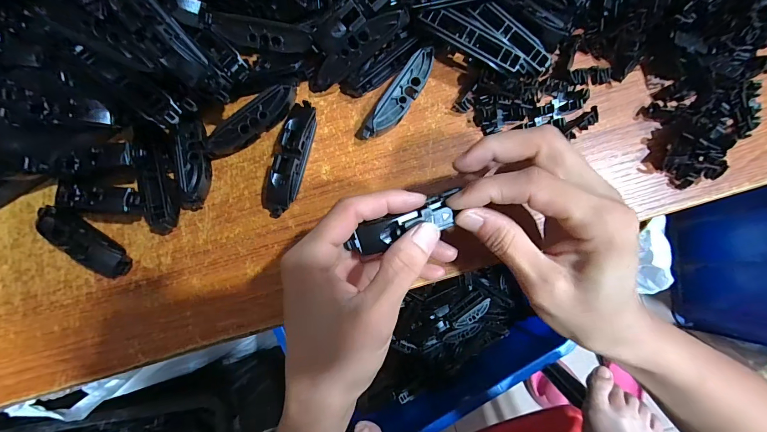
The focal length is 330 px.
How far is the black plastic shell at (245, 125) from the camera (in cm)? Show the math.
Edge pixels: (208, 154), (296, 87)
Physical size ~ 7.9 cm
Size in the image = sqrt((296 - 208)**2 + (154 - 87)**2) = 111 px
Depth = focal length * physical size / size in the image = 330 * 7.9 / 111 = 23.5 cm
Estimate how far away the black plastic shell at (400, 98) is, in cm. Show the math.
Edge pixels: (433, 47), (366, 139)
Physical size ~ 8.1 cm
Size in the image = sqrt((433 - 366)**2 + (139 - 47)**2) = 114 px
Depth = focal length * physical size / size in the image = 330 * 8.1 / 114 = 23.4 cm
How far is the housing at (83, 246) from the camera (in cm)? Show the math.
Edge pixels: (38, 210), (127, 273)
Physical size ~ 7.7 cm
Size in the image = sqrt((127 - 38)**2 + (273 - 210)**2) = 109 px
Depth = focal length * physical size / size in the image = 330 * 7.7 / 109 = 23.3 cm
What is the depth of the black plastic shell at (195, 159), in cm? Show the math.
Edge pixels: (186, 120), (199, 209)
Physical size ~ 6.4 cm
Size in the image = sqrt((199 - 186)**2 + (209 - 120)**2) = 90 px
Depth = focal length * physical size / size in the image = 330 * 6.4 / 90 = 23.5 cm
